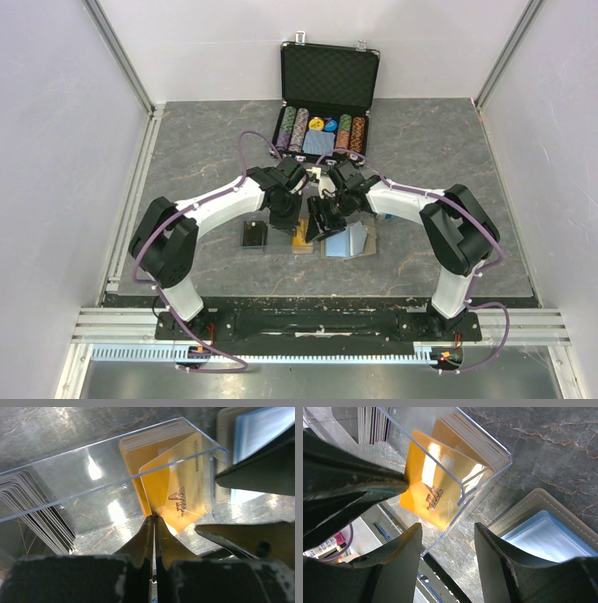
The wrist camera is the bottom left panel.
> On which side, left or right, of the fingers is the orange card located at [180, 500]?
Right
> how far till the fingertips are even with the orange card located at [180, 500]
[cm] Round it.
1 cm
